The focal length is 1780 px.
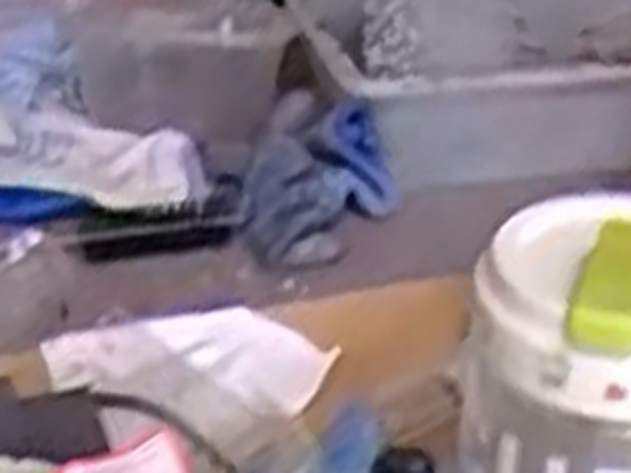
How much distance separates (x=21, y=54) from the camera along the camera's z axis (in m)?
0.918

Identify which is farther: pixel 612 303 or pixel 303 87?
pixel 303 87

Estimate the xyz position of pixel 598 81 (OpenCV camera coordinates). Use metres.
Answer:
(0.135, -0.075, 0.881)

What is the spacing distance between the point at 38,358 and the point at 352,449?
132 millimetres

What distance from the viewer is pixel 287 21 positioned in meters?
0.925

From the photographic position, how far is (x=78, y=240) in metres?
0.841

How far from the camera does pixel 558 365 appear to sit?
1.597 feet

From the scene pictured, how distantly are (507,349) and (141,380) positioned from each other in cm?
19.6

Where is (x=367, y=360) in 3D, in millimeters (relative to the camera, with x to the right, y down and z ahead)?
(20, 48, 693)

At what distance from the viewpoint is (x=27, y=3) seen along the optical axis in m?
0.975

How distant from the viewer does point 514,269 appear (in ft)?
1.687

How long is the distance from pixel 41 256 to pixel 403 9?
1.052ft

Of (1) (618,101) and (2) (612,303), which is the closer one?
(2) (612,303)

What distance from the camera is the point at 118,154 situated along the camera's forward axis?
2.844 ft

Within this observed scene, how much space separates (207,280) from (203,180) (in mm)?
79

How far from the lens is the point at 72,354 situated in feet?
2.143

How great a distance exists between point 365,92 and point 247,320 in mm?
216

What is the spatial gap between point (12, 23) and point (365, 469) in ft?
1.467

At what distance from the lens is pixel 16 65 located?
91.8cm

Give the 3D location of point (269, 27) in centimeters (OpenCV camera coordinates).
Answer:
(-2.3, -10.8, 92.0)
